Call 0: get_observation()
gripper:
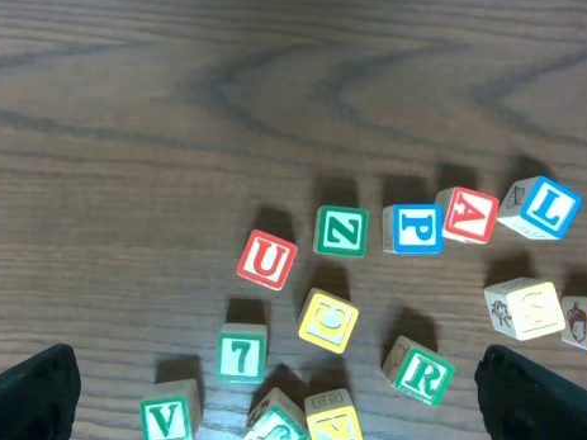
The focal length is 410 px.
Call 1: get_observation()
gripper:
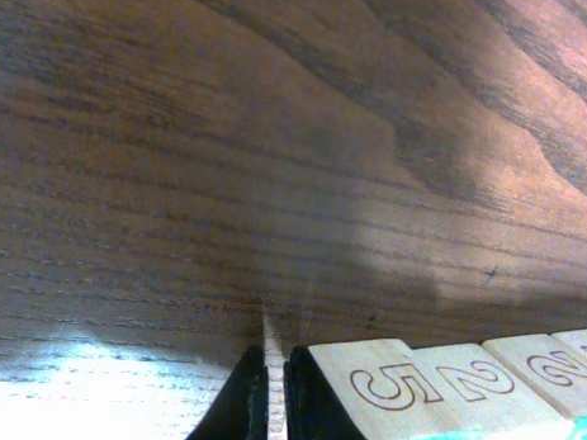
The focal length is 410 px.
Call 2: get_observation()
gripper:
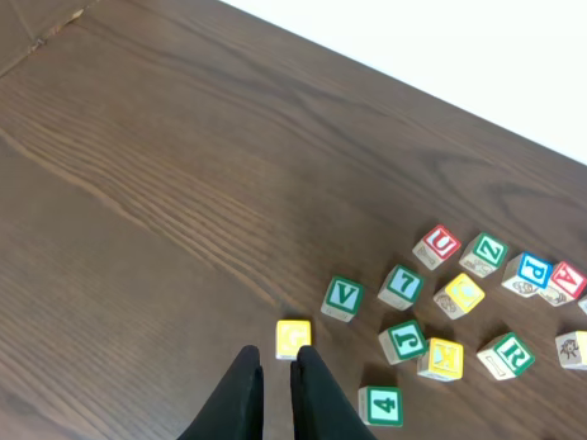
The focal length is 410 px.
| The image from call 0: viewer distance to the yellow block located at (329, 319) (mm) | 255 |
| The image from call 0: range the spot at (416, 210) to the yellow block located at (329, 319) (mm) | 86 |
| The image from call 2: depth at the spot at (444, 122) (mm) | 539 |
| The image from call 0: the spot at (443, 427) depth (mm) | 283 |
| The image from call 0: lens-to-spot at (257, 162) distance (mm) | 289 |
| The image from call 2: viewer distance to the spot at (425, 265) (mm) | 445 |
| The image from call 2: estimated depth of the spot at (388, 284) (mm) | 400 |
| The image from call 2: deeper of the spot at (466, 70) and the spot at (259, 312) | spot at (466, 70) |
